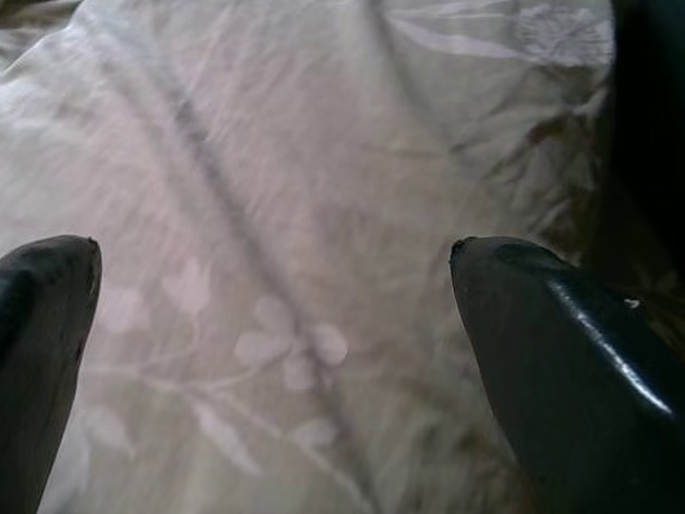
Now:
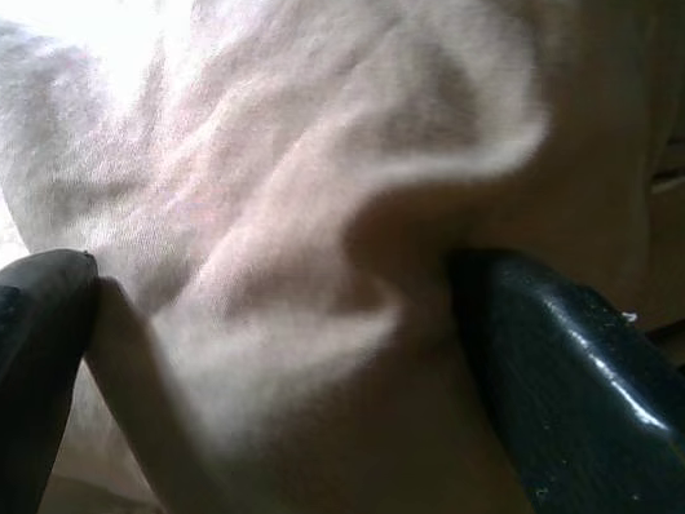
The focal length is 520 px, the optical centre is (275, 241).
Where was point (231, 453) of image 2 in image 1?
out of view
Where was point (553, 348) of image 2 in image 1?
on the gripper
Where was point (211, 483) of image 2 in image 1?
out of view
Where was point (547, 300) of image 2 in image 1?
on the gripper
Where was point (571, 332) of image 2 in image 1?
on the gripper
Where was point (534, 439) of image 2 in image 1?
on the gripper
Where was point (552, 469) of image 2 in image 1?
on the gripper
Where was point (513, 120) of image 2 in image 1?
out of view
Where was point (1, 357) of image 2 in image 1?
on the gripper
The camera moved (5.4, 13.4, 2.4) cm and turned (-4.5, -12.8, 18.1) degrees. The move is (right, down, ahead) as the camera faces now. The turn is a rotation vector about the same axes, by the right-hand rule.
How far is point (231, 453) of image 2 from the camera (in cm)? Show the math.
Match in image 1: out of view, so can't triangulate
Depth by eye: about 8.3 cm
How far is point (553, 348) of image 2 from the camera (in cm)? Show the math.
Match in image 1: it moves with the camera, so can't triangulate
Depth by eye: about 6.7 cm
